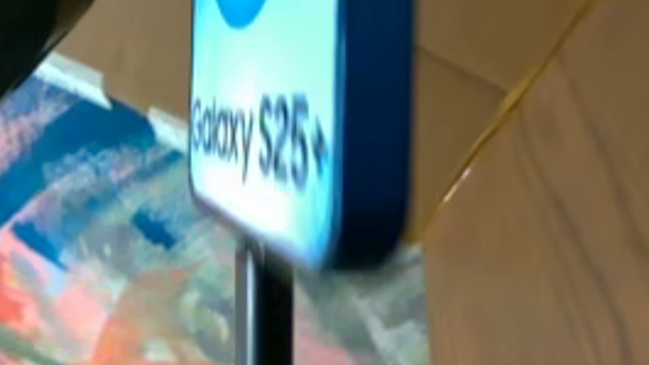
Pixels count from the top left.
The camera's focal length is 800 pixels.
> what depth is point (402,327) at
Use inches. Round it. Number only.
40
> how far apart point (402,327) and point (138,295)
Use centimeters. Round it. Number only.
33
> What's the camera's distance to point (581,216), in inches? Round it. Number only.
25
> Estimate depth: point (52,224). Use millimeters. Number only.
969
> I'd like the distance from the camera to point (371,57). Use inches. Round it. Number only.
3
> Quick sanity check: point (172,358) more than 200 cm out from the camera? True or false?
False.
